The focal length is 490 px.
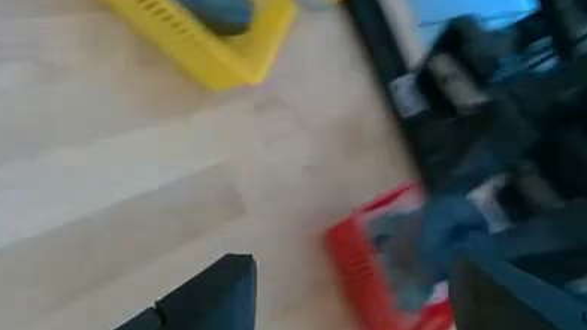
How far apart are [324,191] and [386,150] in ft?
0.456

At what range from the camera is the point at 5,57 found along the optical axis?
12.47 inches

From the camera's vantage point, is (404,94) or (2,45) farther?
(404,94)

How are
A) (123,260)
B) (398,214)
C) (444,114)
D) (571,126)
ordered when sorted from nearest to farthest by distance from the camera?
(571,126) → (444,114) → (123,260) → (398,214)

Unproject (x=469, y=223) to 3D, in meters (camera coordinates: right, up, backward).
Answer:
(0.079, -0.026, -0.215)

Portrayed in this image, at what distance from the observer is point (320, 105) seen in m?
0.530

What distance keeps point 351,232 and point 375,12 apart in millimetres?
346

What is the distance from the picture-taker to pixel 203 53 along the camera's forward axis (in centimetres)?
38.2

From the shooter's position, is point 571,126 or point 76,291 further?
point 76,291

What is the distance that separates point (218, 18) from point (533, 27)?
81.8 cm

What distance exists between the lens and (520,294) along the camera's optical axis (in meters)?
0.076

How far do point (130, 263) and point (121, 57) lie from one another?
0.158 metres

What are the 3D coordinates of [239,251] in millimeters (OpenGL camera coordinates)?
(-44, -71, -397)

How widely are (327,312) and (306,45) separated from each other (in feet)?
0.949

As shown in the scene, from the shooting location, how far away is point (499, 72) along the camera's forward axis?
0.782ft

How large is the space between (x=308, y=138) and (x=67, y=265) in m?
0.267

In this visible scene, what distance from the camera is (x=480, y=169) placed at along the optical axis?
0.219 meters

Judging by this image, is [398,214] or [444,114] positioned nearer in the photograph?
[444,114]

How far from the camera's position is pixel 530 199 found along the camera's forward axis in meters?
0.235

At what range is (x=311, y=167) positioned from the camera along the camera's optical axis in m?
0.490

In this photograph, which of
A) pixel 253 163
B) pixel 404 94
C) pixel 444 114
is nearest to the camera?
pixel 444 114

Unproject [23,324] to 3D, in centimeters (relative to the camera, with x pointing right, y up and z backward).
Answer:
(-15.5, -9.2, -27.7)

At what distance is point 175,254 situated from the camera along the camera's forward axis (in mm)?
356
